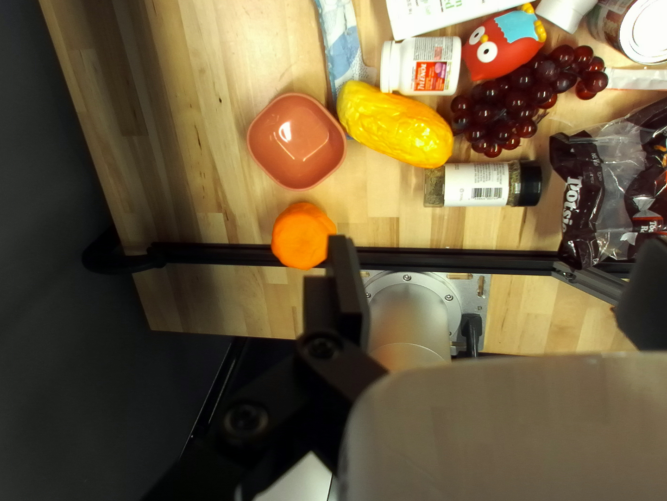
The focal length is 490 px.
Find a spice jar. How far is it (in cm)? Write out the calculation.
Pixel: (498, 183)
Opposite edges: (424, 184), (541, 183)
Size in the image = √((541 - 424)² + (184 - 183)²) = 117 px
Actual size ≈ 10.5 cm
Distance from the camera = focal length · actual size / size in the image = 490 · 10.5 / 117 = 44.0 cm
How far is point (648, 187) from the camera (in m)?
0.433
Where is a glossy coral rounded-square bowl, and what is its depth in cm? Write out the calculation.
Pixel: (294, 132)
Opposite edges: (265, 108), (328, 175)
Size in the image = √((328 - 265)² + (175 - 108)²) = 92 px
Actual size ≈ 9.5 cm
Distance from the camera = focal length · actual size / size in the image = 490 · 9.5 / 92 = 50.6 cm
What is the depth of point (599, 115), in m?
0.450
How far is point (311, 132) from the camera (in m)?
0.510
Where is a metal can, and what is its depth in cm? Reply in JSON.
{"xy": [649, 28], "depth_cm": 34.2}
